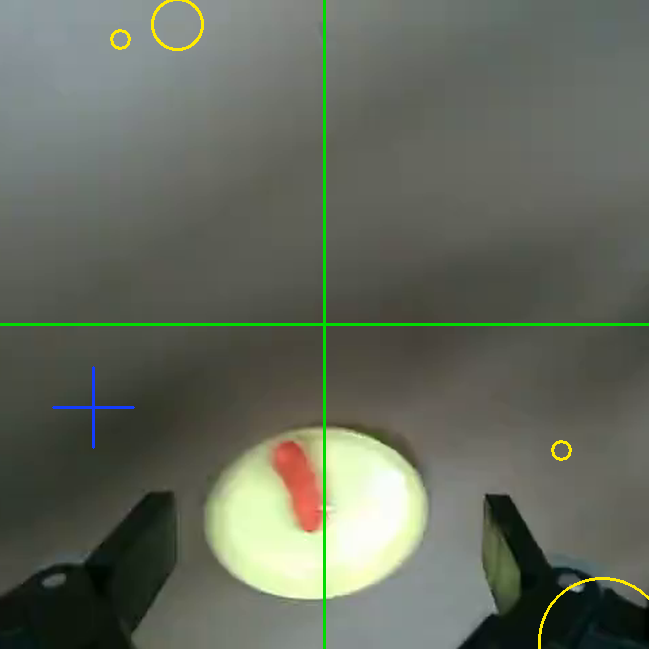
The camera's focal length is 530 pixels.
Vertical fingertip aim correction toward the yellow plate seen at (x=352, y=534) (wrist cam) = down
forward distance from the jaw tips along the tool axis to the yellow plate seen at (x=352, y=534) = 300 millimeters
